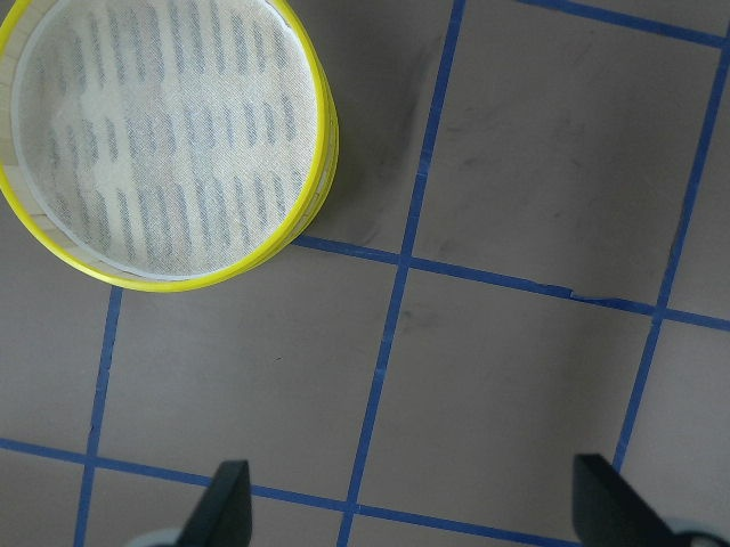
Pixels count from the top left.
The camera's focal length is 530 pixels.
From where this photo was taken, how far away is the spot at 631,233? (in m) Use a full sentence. Seen from the camera, the spot at 631,233 lies at a depth of 0.467 m.
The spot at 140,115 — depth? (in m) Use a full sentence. The depth of the spot at 140,115 is 0.362 m.
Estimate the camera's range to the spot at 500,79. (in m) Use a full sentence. The spot at 500,79 has a depth from the camera of 0.448 m.
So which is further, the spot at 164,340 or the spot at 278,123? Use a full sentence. Measured from the camera, the farther of the spot at 164,340 and the spot at 278,123 is the spot at 164,340.
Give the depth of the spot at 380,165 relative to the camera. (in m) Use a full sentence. Relative to the camera, the spot at 380,165 sits at a depth of 0.456 m.
